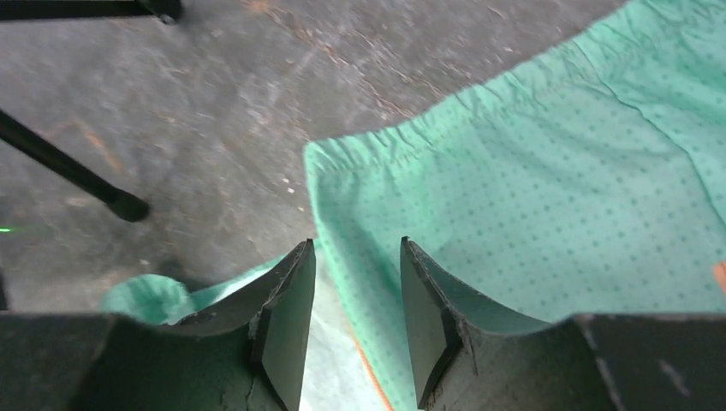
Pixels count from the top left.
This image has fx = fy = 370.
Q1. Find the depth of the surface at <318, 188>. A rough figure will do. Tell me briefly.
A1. Estimated at 21 centimetres.

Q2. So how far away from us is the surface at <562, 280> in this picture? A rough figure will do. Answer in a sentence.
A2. I'd estimate 16 centimetres.

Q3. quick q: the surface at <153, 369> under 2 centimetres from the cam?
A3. no

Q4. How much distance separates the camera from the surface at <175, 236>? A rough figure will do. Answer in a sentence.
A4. The camera is 26 centimetres from the surface at <175, 236>.

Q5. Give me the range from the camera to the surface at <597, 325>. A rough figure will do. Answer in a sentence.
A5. It's about 3 centimetres away.

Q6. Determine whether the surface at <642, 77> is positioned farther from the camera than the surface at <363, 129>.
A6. no

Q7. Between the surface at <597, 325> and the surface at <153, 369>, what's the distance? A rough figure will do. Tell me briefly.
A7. About 4 centimetres apart.

